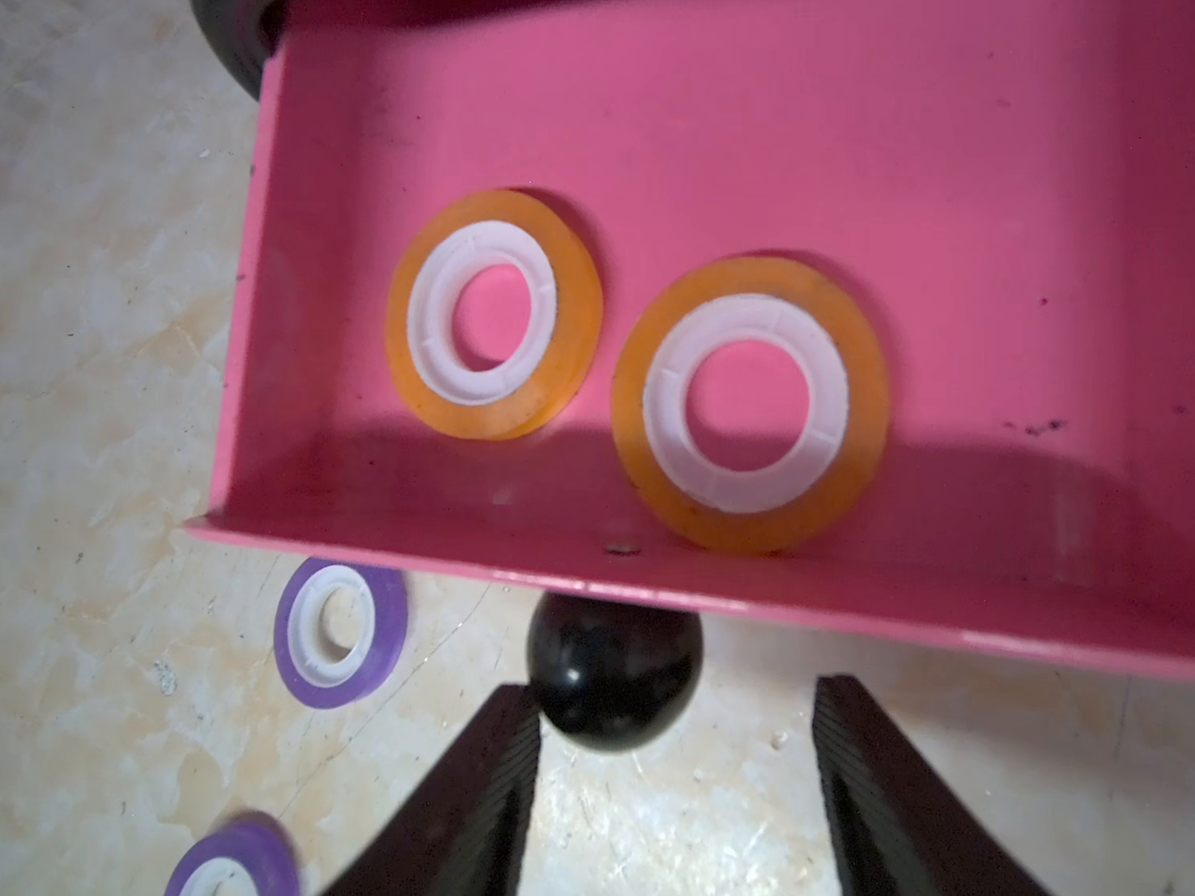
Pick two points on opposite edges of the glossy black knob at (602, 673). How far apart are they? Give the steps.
Physical span ≈ 2.8 cm
Edge pixels: (528, 663), (692, 687)
Span in pixels = √((692 − 528)² + (687 − 663)²) = 166 px
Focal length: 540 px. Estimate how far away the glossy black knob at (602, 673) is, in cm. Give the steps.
Depth = focal length × physical span / span in pixels = 540 × 2.8 / 166 = 9.1 cm
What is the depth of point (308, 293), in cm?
12.9
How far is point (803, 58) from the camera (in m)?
0.11
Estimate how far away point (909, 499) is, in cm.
10.4
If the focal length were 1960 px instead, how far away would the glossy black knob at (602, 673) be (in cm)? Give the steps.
Depth = focal length × physical span / span in pixels = 1960 × 2.8 / 166 = 33.1 cm
